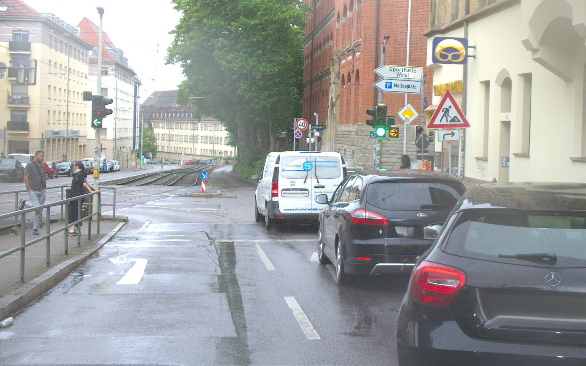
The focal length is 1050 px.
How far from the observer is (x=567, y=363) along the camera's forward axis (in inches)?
213

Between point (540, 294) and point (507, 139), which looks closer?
point (540, 294)

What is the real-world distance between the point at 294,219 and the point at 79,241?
17.0 ft

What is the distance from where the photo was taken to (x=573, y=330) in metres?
5.39

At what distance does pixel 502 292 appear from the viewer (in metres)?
5.55

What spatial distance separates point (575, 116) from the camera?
64.2ft

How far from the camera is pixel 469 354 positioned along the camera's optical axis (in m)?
5.57

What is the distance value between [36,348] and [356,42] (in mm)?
52467

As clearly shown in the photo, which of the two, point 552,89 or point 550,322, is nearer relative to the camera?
point 550,322

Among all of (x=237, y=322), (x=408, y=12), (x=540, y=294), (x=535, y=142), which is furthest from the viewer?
(x=408, y=12)

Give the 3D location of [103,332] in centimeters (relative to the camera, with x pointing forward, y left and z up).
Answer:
(959, 172, -140)

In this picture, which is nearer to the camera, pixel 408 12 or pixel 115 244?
pixel 115 244

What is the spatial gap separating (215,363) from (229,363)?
0.11 m

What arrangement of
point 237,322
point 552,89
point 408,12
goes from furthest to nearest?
point 408,12 > point 552,89 > point 237,322

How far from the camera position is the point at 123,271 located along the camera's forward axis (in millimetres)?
15096

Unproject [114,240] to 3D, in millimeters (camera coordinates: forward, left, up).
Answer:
(20495, 3456, -1199)

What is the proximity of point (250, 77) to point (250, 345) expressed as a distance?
224ft

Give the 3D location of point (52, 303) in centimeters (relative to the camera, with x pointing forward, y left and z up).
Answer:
(1160, 265, -137)

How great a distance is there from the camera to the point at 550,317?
541 cm

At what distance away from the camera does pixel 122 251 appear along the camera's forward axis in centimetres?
1877

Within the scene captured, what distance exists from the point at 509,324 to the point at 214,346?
386cm

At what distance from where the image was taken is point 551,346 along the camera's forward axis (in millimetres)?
5438

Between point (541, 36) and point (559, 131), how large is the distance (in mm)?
2275
